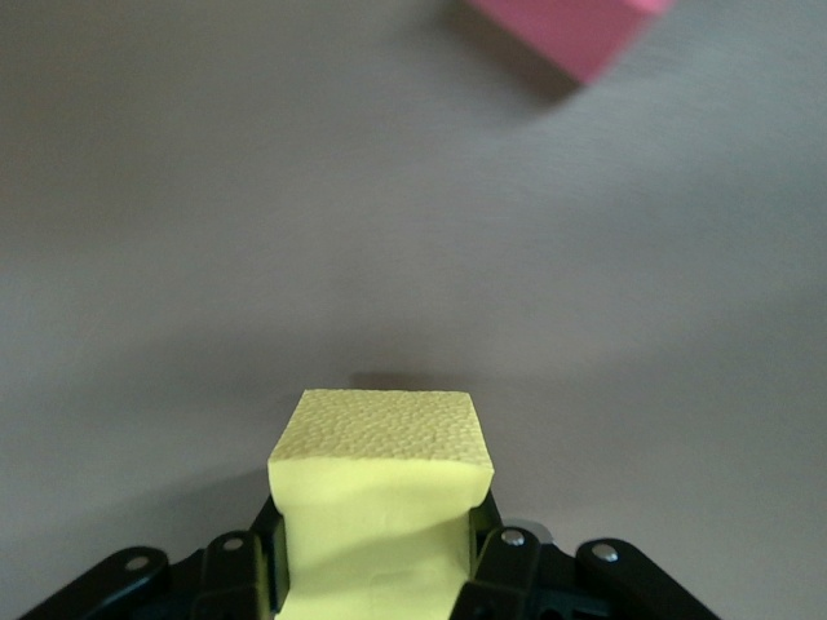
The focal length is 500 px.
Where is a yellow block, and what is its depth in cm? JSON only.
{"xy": [380, 474], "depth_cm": 12.4}
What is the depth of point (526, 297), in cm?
20.2
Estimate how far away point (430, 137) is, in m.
0.195
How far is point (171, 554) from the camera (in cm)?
21.8
